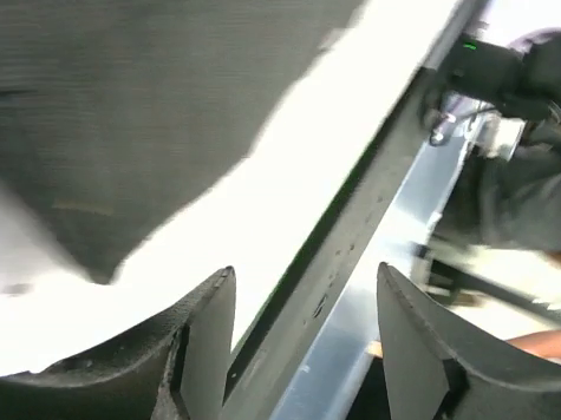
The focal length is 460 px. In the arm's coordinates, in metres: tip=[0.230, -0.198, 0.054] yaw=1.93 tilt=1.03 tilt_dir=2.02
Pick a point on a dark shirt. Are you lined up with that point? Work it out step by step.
Dark shirt: at (125, 64)
Going straight down, the gripper lands at: (162, 208)
Gap right in the image ≈ 0.003 m
Gap up in the image ≈ 0.057 m
Image right, in the arm's axes = (cos(yaw), sin(yaw)) = (cos(1.93), sin(1.93)) = (-0.352, 0.936)
Image up, in the arm's axes = (-sin(yaw), cos(yaw)) = (-0.936, -0.352)
Move = gap right · image right + gap up · image up = 0.003 · (-0.352, 0.936) + 0.057 · (-0.936, -0.352) = (-0.054, -0.017) m
Target = tip + move = (0.230, -0.198) + (-0.054, -0.017) = (0.176, -0.215) m
Distance to move = √((-0.054)² + (-0.017)²) = 0.057 m
Lined up (within 0.02 m)? 0.057 ≥ 0.02, so no
